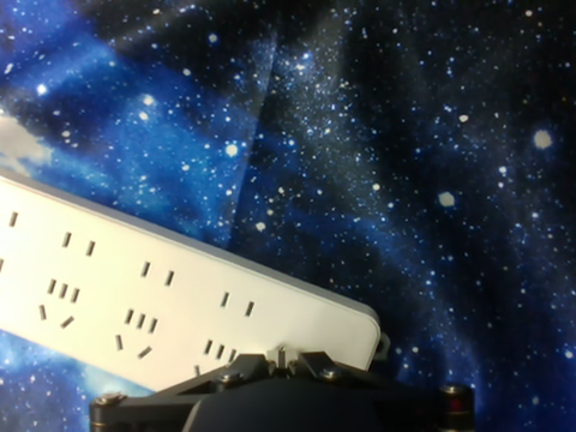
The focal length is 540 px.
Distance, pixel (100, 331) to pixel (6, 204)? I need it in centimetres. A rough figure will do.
Roughly 8 centimetres.
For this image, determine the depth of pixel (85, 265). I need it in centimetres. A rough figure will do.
Pixel (85, 265) sits about 27 centimetres away.
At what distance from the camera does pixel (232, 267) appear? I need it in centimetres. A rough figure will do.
About 26 centimetres from the camera.
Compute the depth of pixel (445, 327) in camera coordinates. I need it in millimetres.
Roughly 276 millimetres from the viewpoint.
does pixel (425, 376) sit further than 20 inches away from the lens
no
